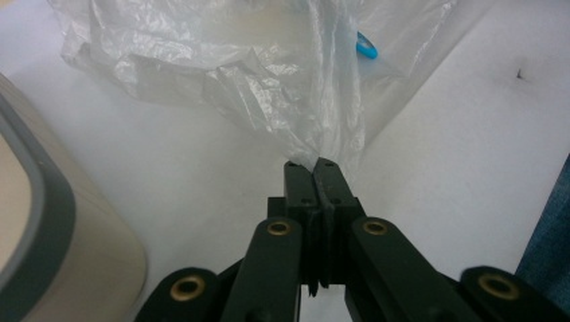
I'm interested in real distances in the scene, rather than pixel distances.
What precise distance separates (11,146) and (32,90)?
0.618 ft

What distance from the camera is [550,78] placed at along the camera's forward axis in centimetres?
21.2

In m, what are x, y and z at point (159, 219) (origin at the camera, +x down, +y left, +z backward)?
(0.036, 0.079, -0.183)

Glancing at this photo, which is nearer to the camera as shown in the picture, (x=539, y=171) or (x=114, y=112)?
(x=539, y=171)

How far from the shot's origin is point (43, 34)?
28.2cm

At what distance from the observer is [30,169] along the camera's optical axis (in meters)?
0.099

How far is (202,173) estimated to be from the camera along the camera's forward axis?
0.642ft

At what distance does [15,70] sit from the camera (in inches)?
10.21

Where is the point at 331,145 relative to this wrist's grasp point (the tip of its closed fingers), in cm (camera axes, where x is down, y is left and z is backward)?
(-1.6, -1.5, -4.4)

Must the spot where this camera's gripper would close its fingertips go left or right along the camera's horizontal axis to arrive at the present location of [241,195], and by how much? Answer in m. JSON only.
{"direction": "left", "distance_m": 0.037}

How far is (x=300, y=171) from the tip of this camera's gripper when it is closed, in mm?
7

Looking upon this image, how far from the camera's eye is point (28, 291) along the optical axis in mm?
88

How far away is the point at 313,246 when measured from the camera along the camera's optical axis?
8.3cm

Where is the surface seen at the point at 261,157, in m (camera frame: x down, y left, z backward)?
(-0.003, 0.016, -0.198)

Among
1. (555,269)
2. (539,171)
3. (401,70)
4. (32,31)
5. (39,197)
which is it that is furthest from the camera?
(32,31)

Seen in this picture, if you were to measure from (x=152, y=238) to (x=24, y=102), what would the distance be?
0.504ft

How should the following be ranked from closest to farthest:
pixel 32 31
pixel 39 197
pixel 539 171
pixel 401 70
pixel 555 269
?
pixel 39 197 → pixel 555 269 → pixel 539 171 → pixel 401 70 → pixel 32 31

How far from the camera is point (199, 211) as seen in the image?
0.183m

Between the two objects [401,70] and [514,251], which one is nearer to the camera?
[514,251]

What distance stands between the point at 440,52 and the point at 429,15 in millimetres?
47

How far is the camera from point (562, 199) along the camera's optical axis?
168 millimetres

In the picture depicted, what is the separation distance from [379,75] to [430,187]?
3.74 inches

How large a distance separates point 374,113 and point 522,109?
0.101 metres

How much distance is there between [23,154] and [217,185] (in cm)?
10.2

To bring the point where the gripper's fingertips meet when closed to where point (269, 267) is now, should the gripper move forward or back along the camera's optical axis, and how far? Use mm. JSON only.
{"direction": "back", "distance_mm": 54}

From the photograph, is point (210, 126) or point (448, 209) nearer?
point (448, 209)

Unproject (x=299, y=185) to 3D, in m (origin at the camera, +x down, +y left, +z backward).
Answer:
(0.008, -0.005, -0.096)
